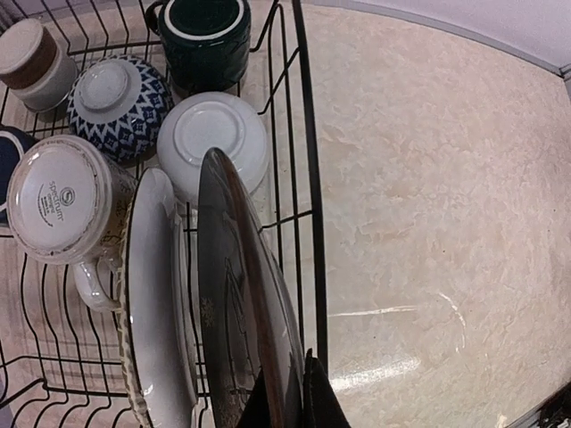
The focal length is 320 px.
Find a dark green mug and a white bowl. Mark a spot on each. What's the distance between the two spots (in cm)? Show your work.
Dark green mug: at (205, 33), depth ≈ 22.3 cm
White bowl: at (211, 119), depth ≈ 25.2 cm
Offset across the image ≈ 6.9 cm
Depth offset = 25.2 - 22.3 = 2.9 cm
Distance = √(offset across the image² + depth offset²) = √(6.9² + 2.9²) = 7.5 cm
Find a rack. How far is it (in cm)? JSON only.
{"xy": [60, 363], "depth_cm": 26.2}
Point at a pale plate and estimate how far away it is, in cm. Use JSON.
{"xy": [161, 397], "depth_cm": 11.2}
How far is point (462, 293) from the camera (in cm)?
37.4
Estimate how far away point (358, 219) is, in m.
0.351
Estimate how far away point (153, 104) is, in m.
0.262
